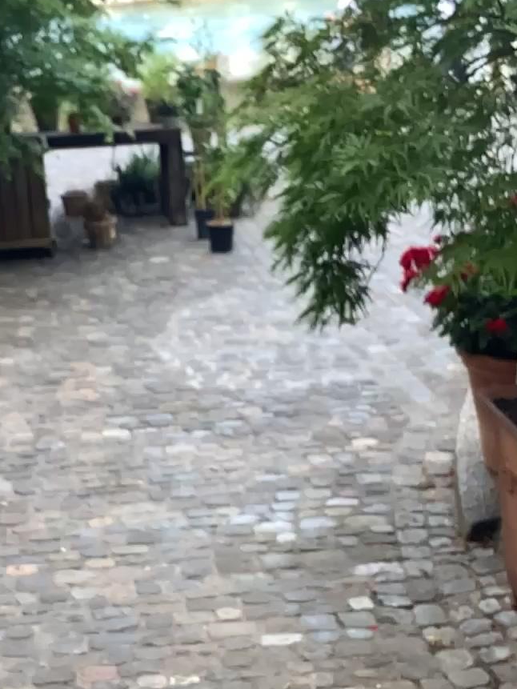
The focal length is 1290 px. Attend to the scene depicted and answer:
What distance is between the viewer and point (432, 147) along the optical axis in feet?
8.23

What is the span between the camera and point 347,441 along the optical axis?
194 inches

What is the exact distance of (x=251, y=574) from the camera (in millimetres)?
3812

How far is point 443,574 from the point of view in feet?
12.4

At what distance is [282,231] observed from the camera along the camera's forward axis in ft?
8.68

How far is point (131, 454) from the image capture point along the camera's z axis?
4.87 metres

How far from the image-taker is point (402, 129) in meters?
2.54
